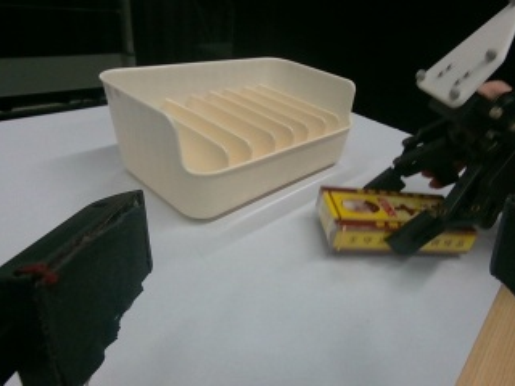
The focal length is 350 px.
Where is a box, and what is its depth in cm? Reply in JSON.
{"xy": [206, 108], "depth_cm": 35.0}
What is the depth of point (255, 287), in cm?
23.8
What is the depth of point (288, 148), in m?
0.315
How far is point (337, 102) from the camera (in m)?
0.404
